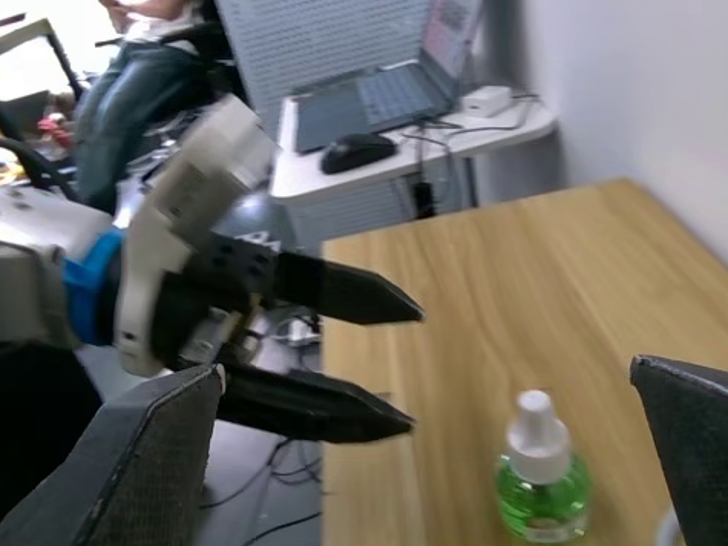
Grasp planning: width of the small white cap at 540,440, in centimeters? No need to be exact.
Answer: 3
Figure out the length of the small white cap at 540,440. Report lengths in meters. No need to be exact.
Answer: 0.04
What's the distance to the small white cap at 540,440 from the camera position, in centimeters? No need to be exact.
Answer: 27
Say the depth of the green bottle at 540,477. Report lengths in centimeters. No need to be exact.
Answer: 28
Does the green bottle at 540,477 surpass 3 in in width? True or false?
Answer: False.
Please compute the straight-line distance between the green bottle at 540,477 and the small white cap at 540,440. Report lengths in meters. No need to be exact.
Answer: 0.02
